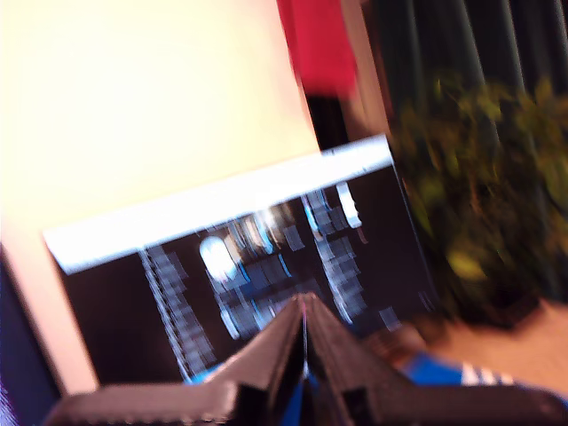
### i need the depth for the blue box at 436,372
22.7 inches.

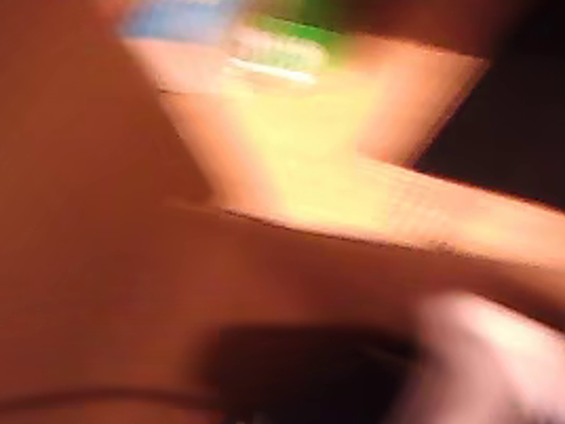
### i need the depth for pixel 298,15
27.3 inches.

